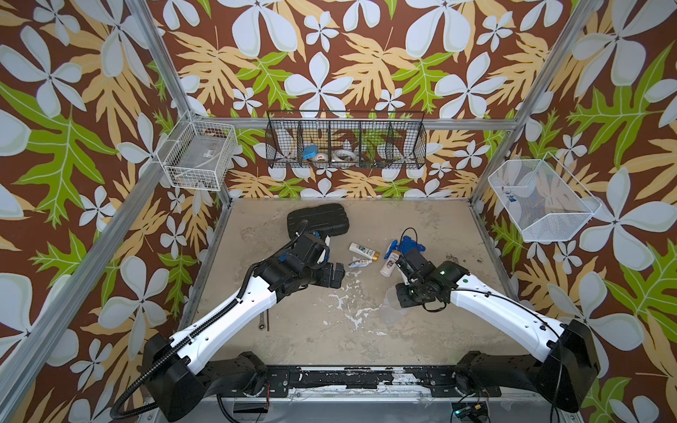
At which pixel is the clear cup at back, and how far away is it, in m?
(380, 218), 1.149 m
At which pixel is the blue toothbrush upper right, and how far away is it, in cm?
(393, 246), 105.6 cm
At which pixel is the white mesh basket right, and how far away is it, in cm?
(547, 204), 82.4 cm
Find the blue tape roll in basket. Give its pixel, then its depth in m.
(310, 151), 0.978 m
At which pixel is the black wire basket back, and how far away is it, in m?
(371, 140), 0.993 m
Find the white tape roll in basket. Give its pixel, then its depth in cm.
(342, 153), 100.3 cm
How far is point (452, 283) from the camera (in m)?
0.54
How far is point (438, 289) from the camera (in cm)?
55.9
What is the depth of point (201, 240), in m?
1.06
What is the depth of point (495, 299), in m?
0.50
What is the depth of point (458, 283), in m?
0.54
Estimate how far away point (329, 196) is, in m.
1.27
